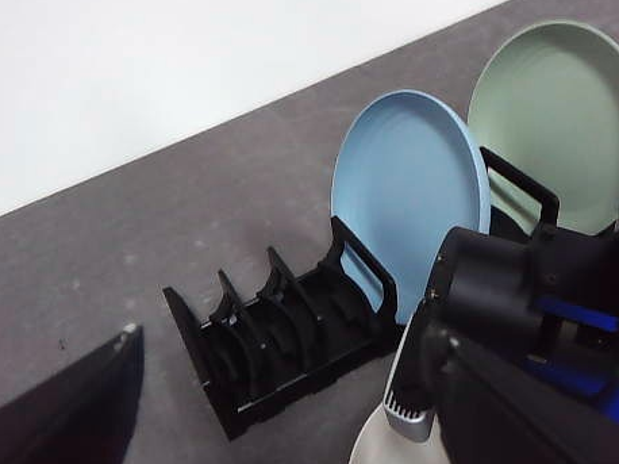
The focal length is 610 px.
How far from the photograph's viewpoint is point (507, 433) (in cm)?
9.6

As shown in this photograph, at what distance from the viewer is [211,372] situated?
19.26 inches

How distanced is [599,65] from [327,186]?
12.60 inches

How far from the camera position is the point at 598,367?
28.2 cm

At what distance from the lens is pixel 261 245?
0.687 meters

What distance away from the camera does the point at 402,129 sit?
0.555 m

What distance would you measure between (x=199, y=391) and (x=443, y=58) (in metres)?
0.602

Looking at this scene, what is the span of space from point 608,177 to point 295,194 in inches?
13.43

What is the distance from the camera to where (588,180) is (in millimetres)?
560

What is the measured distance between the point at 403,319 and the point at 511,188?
0.179 meters

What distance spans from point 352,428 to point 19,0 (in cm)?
59.0

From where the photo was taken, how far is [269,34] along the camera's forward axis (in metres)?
0.857

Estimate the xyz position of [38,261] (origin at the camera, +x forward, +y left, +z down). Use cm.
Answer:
(72.8, 32.6, 3.6)

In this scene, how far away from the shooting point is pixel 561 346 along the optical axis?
0.938 feet

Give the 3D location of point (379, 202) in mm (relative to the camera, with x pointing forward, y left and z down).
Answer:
(585, -66, -28)

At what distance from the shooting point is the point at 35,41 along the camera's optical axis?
72.0cm

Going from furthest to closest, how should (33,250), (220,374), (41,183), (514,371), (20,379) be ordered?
(41,183)
(33,250)
(20,379)
(220,374)
(514,371)

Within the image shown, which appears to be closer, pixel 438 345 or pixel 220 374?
pixel 438 345

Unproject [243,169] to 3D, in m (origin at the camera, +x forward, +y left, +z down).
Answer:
(0.800, 0.086, -0.082)

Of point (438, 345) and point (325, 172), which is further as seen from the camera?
point (325, 172)

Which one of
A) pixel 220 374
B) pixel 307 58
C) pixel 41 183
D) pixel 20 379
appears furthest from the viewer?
pixel 307 58

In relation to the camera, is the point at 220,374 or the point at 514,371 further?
the point at 220,374

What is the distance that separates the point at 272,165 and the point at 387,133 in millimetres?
257
